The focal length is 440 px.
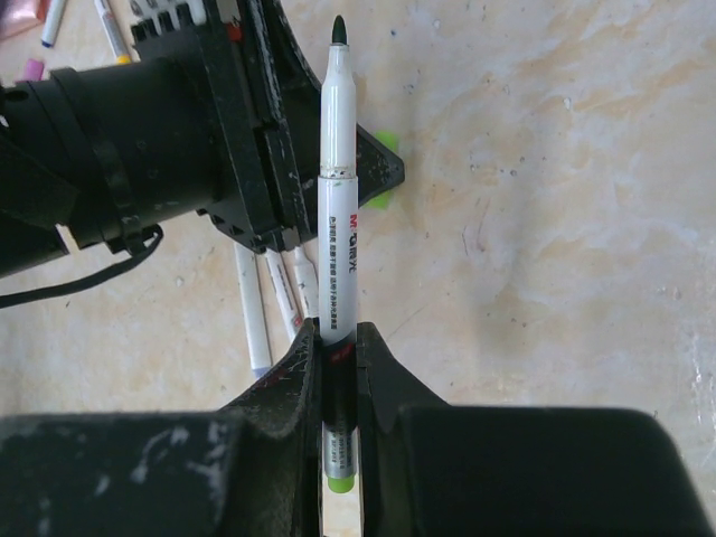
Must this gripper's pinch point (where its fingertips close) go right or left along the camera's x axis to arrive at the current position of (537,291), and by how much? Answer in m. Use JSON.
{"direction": "right", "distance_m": 0.092}

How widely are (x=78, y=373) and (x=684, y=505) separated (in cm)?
48.7

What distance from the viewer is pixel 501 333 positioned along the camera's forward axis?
223 mm

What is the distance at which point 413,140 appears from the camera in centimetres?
24.5

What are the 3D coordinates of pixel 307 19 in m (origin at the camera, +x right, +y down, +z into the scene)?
(-0.033, -0.162, 0.280)

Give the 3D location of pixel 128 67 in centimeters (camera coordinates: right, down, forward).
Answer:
(-7.9, -7.0, 14.9)

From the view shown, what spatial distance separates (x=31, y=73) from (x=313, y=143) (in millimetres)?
418

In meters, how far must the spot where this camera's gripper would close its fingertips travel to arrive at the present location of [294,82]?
0.100

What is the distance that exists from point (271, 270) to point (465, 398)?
0.465ft

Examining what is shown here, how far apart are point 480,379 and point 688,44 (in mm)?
176

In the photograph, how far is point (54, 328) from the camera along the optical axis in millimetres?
434

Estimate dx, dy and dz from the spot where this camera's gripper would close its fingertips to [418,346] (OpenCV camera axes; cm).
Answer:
(3.8, 2.1, 9.6)

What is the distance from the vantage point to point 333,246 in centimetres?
11.0

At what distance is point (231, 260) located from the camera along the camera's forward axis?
31.4cm

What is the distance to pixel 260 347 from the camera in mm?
292

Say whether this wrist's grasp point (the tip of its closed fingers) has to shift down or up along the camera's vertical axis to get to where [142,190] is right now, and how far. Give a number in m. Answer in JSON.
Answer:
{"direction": "up", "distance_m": 0.048}

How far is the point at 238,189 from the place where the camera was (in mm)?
159

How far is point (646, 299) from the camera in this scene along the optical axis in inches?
7.57

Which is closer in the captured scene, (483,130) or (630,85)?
(630,85)

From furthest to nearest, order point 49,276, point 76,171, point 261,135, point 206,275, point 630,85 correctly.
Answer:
point 49,276 > point 206,275 > point 630,85 > point 261,135 > point 76,171

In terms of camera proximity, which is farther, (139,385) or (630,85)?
(139,385)

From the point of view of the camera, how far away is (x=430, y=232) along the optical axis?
0.791 feet

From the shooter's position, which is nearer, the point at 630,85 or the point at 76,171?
the point at 76,171

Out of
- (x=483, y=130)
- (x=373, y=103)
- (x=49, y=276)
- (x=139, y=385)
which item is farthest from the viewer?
(x=49, y=276)

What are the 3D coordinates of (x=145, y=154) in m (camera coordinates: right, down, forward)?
(-0.070, -0.039, 0.144)

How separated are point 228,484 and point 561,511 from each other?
0.025 metres

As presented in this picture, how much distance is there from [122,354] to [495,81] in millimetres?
359
